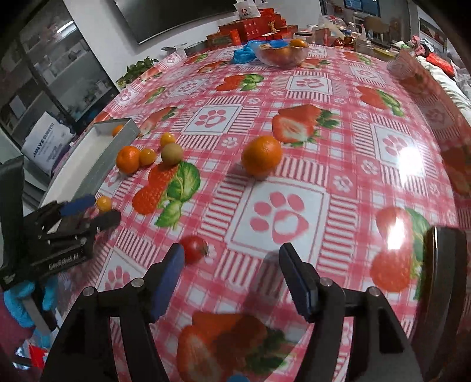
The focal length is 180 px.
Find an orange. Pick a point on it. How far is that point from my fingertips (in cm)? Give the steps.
Where the fingertips would meet: pixel (232, 250), depth ≈ 12.9 cm
Orange: pixel (262, 154), depth ≈ 14.2 cm
Forward = object depth − fingertip depth = 14.2 − 12.9 = 1.3 cm
Right of the fingertips ≈ 2.5 cm
Down from the fingertips ≈ -7.4 cm
Distance = √(forward² + right² + down²) = √(1.3² + 2.5² + (-7.4)²) = 7.9 cm
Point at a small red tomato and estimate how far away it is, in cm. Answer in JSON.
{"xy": [195, 247], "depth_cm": 13.4}
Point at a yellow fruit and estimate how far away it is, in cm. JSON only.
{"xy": [103, 202], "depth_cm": 19.2}
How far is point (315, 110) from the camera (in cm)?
19.7
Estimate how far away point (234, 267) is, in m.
0.13
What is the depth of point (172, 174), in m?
0.20
